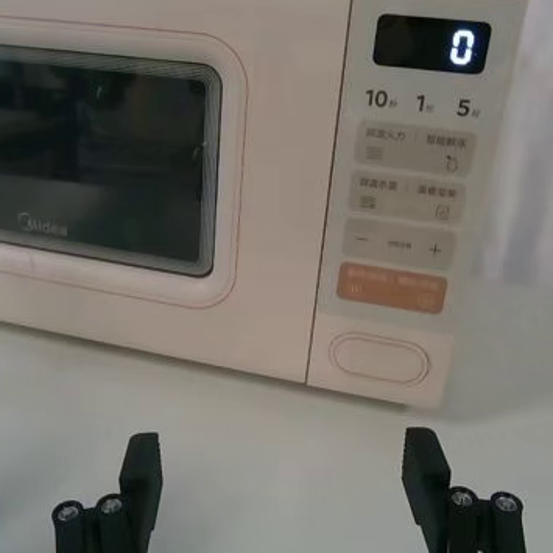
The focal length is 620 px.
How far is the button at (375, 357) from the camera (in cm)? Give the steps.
Physical size ≈ 5.6 cm
Endpoints: (330, 349), (427, 367)
Size in the image = √((427 − 330)² + (367 − 349)²) = 99 px
Distance from the camera = focal length × physical size ÷ size in the image = 620 × 5.6 ÷ 99 = 35.1 cm
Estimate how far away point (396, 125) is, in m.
0.308
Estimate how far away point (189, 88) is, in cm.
33.3
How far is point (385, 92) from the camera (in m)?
0.304
